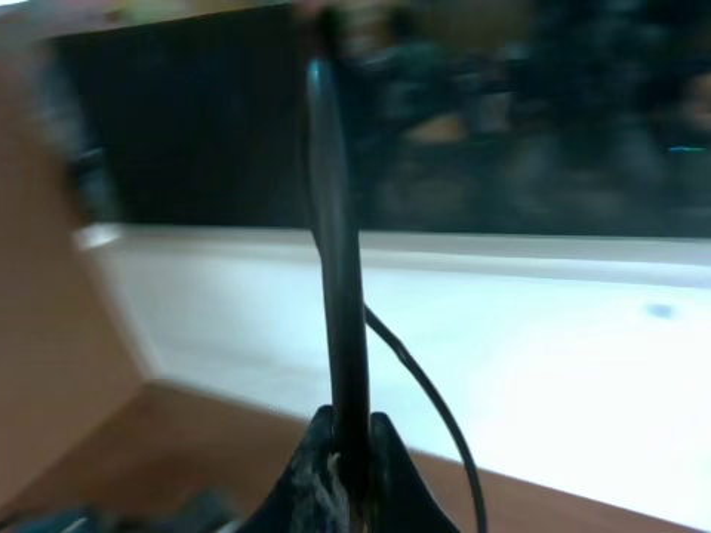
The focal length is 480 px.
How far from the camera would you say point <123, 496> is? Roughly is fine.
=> 0.86 m
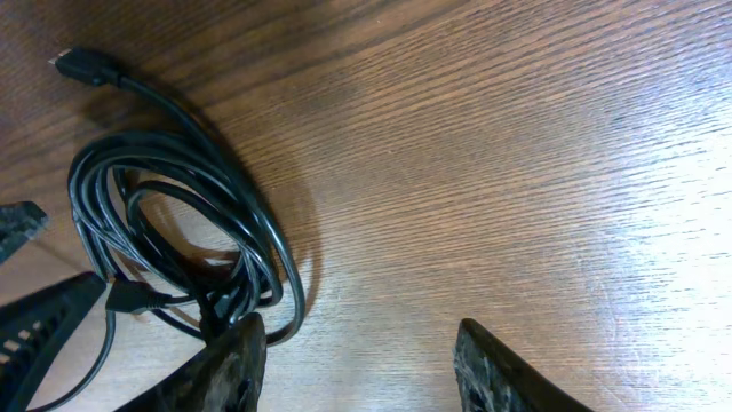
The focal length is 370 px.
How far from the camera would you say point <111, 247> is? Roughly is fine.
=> 0.24 m
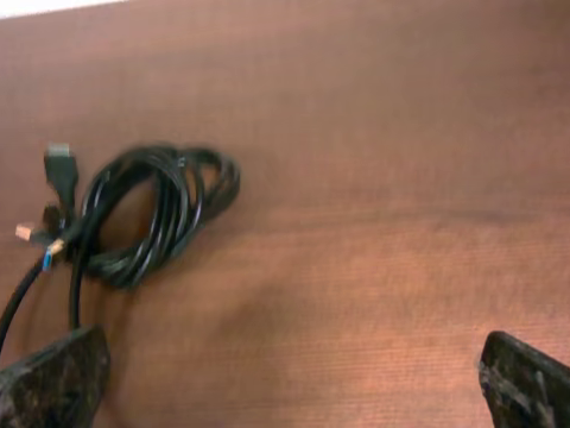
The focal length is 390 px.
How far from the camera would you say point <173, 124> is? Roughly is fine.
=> 0.36 m
